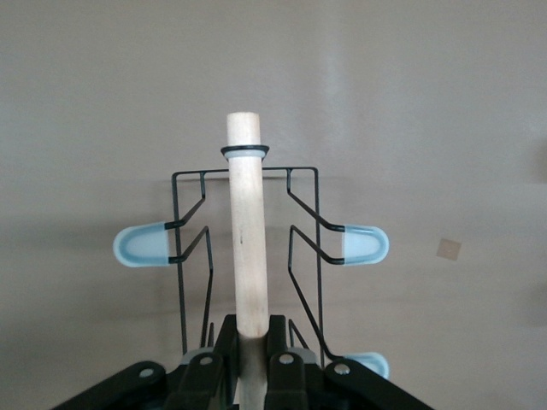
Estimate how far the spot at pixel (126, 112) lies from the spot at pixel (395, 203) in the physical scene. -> The direct distance between the spot at pixel (395, 203) and the spot at pixel (126, 112) works out to 0.317 metres.
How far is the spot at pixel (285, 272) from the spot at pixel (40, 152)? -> As the crow flies, the spot at pixel (285, 272) to the spot at pixel (40, 152) is 0.284 metres.
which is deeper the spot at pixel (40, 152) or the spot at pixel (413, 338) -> Of the spot at pixel (40, 152) and the spot at pixel (413, 338), the one sitting further away is the spot at pixel (413, 338).
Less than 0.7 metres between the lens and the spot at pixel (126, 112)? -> yes
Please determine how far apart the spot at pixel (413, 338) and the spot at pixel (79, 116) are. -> From the spot at pixel (413, 338) to the spot at pixel (79, 116) it is 0.462 metres.
